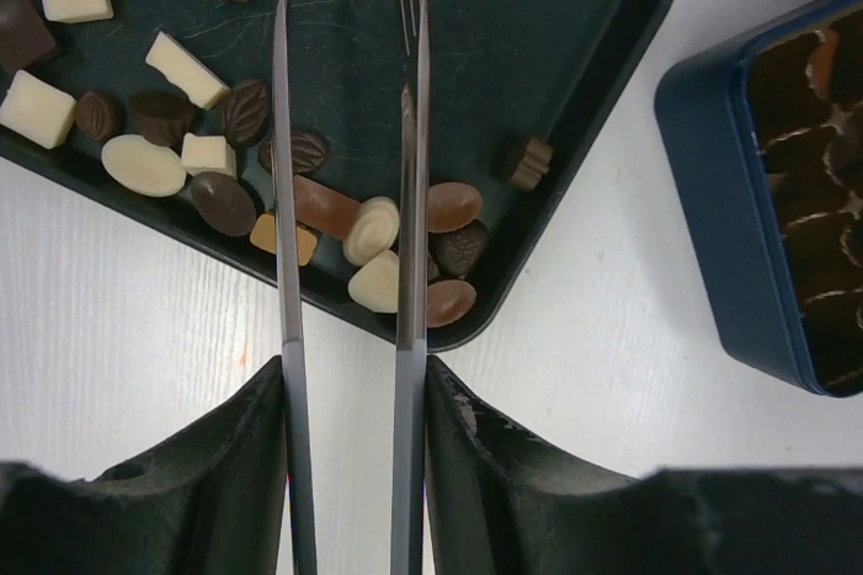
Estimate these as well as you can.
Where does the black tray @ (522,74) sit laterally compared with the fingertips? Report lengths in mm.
right by 86 millimeters

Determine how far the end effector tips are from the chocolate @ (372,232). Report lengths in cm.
13.3 centimeters

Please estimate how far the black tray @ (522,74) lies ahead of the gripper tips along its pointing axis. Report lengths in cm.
18.2 centimeters

